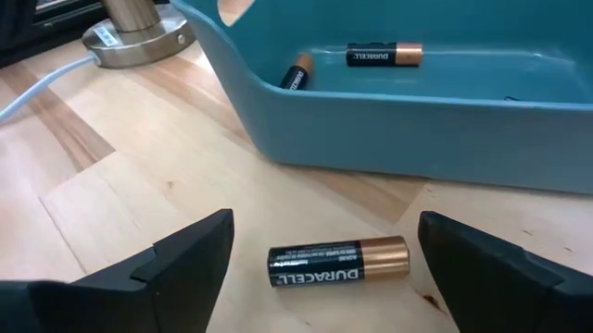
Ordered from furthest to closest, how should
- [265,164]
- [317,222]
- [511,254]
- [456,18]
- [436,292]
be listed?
1. [456,18]
2. [265,164]
3. [317,222]
4. [436,292]
5. [511,254]

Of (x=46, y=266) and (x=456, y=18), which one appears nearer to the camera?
(x=46, y=266)

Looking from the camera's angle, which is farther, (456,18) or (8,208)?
(456,18)

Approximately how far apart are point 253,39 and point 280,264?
0.128 m

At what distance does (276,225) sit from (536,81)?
0.174 m

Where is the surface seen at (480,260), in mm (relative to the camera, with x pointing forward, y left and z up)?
(74, -45, -22)

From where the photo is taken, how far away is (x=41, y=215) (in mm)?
134

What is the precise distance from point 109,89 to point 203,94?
7.4 cm

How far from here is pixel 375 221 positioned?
118mm

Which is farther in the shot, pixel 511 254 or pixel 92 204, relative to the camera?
pixel 92 204

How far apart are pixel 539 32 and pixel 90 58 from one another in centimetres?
32.3

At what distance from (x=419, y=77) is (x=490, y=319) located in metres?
0.151

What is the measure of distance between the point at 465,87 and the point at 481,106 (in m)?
0.098

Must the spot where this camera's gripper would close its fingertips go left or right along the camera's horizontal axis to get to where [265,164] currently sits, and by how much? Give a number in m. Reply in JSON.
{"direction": "left", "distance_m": 0.026}

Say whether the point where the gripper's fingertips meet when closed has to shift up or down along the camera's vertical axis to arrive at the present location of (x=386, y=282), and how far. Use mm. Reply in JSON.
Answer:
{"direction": "down", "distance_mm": 19}

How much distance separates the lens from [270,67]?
7.43 inches

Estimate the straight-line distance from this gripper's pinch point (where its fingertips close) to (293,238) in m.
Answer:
0.016

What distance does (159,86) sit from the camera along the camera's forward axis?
0.681 ft

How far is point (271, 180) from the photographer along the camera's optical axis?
138 mm

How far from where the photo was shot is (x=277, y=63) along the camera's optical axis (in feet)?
0.645

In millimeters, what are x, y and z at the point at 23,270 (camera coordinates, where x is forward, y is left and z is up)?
(115, 107, -39)

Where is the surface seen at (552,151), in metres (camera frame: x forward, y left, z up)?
(0.102, -0.087, 0.006)

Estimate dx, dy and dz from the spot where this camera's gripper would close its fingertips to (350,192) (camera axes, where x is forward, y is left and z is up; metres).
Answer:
(0.020, -0.012, 0.009)

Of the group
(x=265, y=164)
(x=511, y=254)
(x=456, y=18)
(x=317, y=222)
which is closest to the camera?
(x=511, y=254)

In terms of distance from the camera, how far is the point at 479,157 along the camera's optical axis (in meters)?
0.111

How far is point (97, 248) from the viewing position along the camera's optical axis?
0.392 ft

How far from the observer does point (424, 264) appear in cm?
10.5
